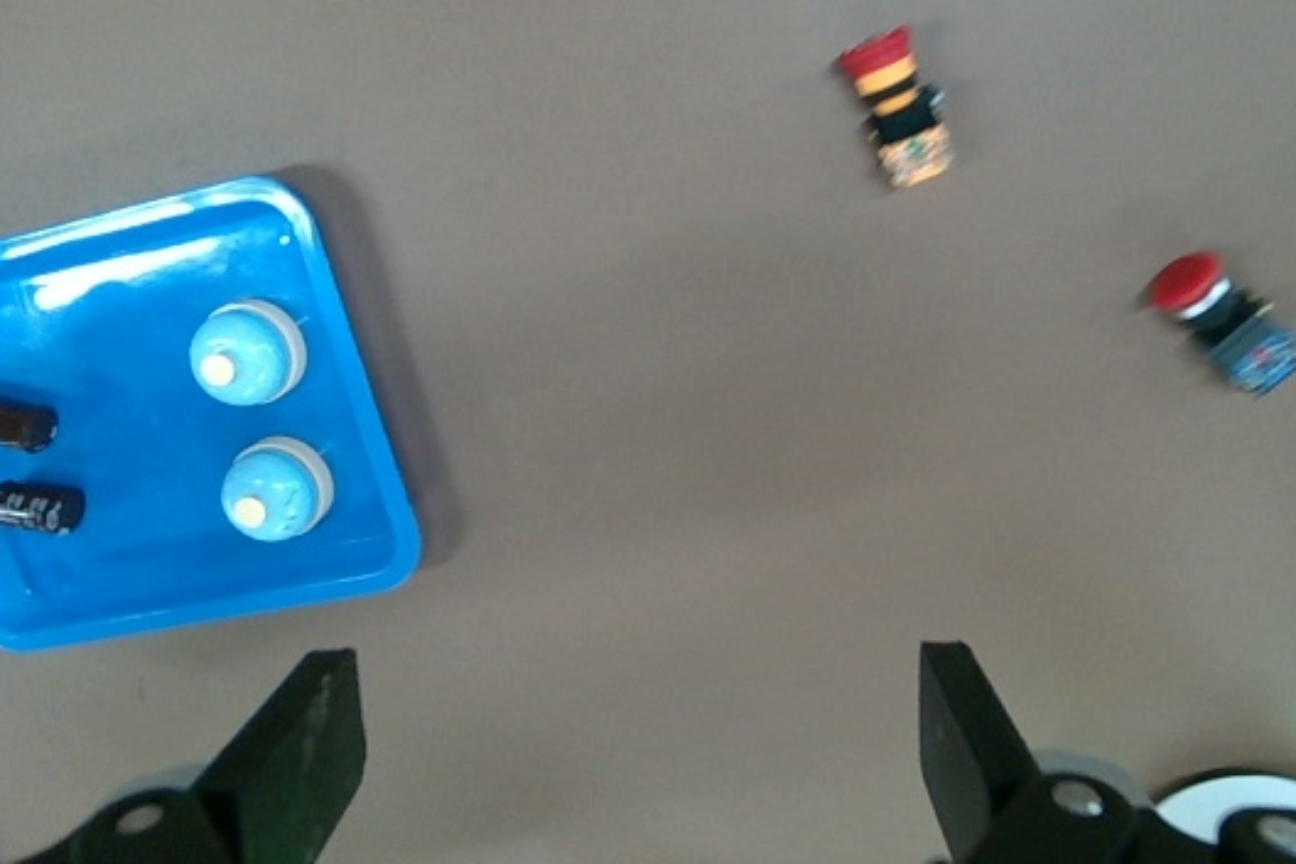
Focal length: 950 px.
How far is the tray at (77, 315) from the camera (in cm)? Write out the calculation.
Actual size ≈ 26.2 cm
Opposite edges: (91, 219), (191, 621)
Size in the image = √((191 − 91)² + (621 − 219)²) = 414 px
Distance = focal length × actual size / size in the image = 950 × 26.2 / 414 = 60.1 cm
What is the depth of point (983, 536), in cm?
56.8
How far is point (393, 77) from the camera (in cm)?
53.6
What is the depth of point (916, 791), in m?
0.62
